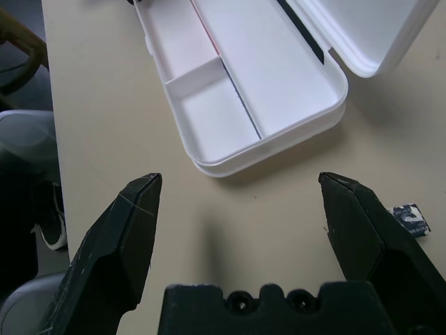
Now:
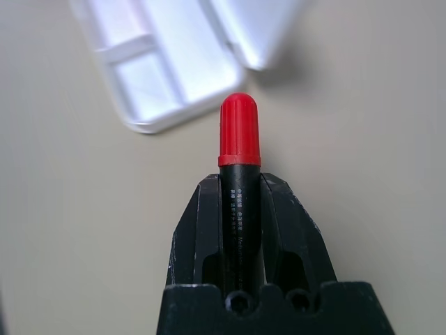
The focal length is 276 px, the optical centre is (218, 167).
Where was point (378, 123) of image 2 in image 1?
out of view
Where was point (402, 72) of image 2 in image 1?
out of view
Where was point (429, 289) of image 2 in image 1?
out of view
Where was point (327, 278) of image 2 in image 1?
on the gripper
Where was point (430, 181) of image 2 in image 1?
out of view
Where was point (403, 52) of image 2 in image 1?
out of view
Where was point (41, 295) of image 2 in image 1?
out of view
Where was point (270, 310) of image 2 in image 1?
on the gripper
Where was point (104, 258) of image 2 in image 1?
hidden
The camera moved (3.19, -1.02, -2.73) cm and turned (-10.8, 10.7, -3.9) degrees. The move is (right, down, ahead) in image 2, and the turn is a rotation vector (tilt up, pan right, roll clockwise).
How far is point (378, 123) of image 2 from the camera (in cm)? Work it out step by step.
Same point in image 1: out of view, so can't triangulate
Depth: about 18.8 cm
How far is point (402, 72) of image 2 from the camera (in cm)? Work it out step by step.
Same point in image 1: out of view, so can't triangulate
Depth: about 19.5 cm
